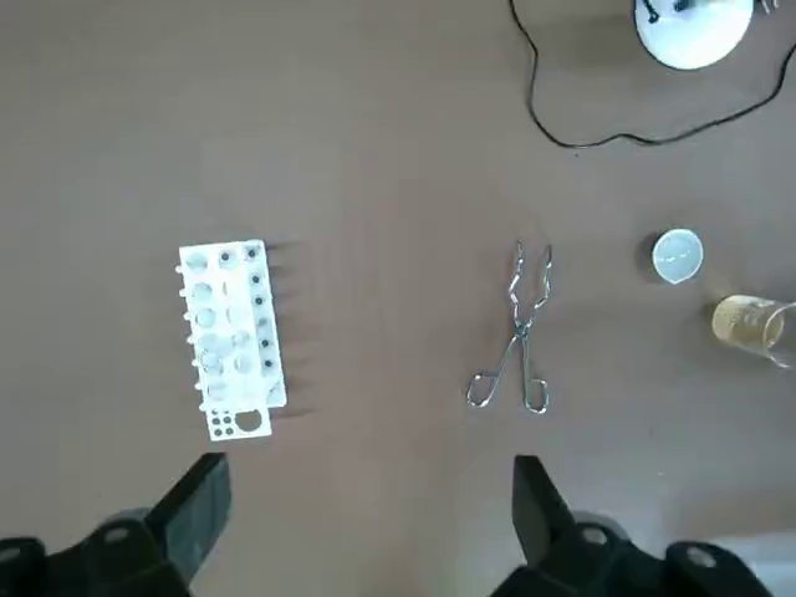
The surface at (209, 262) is 0.086 m above the table.
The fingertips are 0.474 m off the table.
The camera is 0.620 m above the table.
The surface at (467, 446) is 0.000 m above the table.
